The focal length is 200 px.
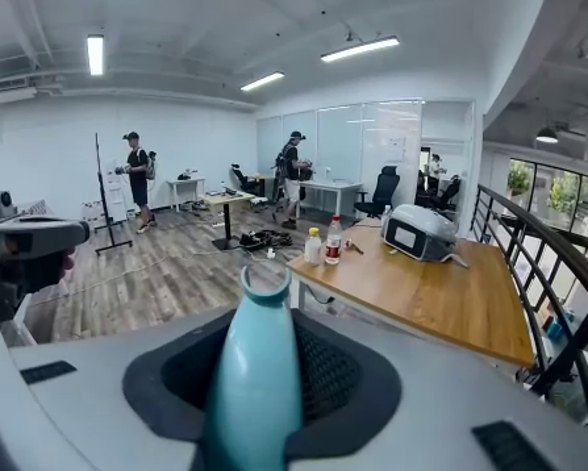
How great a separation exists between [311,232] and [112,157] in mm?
4926

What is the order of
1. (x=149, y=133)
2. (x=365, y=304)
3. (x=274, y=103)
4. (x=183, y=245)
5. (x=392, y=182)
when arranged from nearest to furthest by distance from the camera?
1. (x=365, y=304)
2. (x=183, y=245)
3. (x=392, y=182)
4. (x=149, y=133)
5. (x=274, y=103)

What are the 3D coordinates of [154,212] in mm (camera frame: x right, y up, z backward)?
(-3433, 511, -4191)

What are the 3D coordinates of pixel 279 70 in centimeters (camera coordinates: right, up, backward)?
(-27.4, 433.8, -422.0)

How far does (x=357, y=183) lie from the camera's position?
3884mm

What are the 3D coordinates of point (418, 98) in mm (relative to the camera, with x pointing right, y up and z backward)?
(2312, 2357, -2813)

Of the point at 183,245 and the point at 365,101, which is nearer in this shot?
the point at 183,245

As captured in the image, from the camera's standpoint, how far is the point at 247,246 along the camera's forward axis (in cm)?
265.5

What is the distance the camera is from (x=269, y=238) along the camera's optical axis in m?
2.835

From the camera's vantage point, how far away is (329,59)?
98.33 inches

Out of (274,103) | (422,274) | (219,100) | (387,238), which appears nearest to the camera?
(422,274)

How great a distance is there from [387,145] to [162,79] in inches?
198.19

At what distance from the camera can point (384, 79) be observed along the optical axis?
3.022 metres

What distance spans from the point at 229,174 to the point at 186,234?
2908 mm

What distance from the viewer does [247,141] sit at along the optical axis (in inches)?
217.73

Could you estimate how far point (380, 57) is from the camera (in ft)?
9.285

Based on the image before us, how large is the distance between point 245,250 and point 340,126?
3.319 m

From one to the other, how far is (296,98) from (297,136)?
2.066m

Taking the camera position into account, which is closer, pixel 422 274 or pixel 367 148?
pixel 422 274

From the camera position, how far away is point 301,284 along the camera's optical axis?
972 millimetres

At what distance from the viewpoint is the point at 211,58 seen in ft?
11.138

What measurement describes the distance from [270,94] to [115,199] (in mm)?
4918

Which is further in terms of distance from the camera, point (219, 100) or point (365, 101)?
point (219, 100)
